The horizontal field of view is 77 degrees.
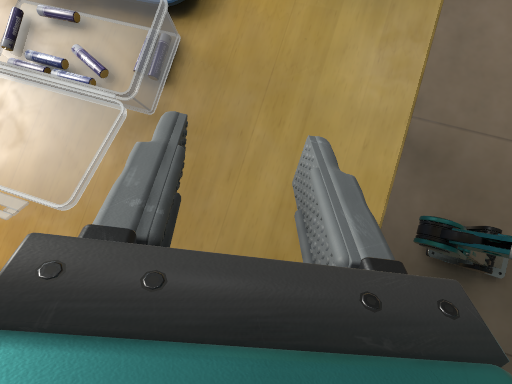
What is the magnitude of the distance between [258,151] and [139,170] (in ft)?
0.64

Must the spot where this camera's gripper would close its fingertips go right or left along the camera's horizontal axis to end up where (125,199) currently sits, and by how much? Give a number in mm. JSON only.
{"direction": "left", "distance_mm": 30}

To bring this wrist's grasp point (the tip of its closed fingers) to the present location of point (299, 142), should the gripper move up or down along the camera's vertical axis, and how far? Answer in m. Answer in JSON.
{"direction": "up", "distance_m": 0.025}

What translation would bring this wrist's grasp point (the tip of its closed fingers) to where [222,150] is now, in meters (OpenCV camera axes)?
(-0.025, -0.018, 0.142)

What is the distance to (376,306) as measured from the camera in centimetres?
6.5

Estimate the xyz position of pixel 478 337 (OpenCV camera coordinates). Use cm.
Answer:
(4.4, 2.9, 6.5)

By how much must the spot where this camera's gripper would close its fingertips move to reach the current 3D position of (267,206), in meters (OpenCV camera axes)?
(0.016, 0.032, 0.130)

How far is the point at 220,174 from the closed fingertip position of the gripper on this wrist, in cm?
14.2

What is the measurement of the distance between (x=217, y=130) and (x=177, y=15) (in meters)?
0.13

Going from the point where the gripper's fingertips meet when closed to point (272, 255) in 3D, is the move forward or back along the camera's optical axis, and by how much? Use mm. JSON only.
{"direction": "forward", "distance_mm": 123}

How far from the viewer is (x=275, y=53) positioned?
301 mm

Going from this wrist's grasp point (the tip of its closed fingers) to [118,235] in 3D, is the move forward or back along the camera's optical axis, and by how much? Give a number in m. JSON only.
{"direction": "back", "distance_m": 0.075}

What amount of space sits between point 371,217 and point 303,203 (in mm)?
36

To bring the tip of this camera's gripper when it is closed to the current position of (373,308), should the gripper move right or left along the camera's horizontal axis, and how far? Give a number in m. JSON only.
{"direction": "right", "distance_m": 0.029}

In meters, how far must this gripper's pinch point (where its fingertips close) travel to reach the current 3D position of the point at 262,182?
0.13

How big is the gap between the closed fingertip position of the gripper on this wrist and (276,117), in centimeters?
15.0

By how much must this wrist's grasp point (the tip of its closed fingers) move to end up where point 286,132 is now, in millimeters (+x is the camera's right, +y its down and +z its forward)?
(33, -34, 137)

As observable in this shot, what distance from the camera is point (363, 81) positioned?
287 millimetres

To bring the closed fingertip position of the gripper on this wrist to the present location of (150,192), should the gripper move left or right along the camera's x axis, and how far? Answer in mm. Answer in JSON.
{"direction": "left", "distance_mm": 25}

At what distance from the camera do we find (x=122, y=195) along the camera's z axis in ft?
0.29
